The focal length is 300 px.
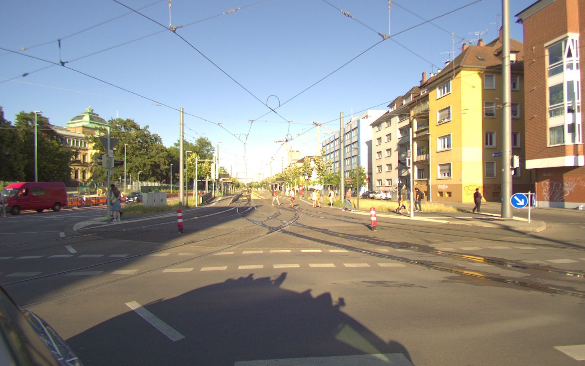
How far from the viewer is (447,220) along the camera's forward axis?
49.3 ft

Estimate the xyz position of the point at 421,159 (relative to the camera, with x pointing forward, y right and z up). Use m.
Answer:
(42.32, 18.58, 2.99)

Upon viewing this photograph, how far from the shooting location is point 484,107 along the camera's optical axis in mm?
34583

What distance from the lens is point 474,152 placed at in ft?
112

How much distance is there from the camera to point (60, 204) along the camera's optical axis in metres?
27.0

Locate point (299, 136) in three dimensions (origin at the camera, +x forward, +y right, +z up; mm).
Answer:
(22075, 842, 3219)

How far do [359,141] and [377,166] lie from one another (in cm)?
1203

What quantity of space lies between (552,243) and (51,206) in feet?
107

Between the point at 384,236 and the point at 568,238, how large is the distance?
5459 millimetres

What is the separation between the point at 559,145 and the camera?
24.2 m

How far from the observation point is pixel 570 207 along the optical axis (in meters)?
24.1

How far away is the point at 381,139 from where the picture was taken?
60.0 metres

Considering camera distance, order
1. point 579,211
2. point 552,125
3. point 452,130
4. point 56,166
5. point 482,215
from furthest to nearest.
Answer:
point 56,166 > point 452,130 > point 552,125 > point 579,211 > point 482,215

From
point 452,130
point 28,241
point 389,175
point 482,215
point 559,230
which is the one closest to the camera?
point 28,241

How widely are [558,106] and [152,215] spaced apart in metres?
31.7

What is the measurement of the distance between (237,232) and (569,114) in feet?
89.8

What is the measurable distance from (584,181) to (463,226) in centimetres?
1913

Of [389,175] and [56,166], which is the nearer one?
[389,175]

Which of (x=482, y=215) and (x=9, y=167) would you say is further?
(x=9, y=167)

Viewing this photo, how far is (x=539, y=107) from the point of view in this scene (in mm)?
25553

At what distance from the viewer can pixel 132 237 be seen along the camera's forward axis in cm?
1029

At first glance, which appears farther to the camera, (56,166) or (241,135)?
(56,166)

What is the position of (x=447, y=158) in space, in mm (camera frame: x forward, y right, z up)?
(36494, 19167, 2720)
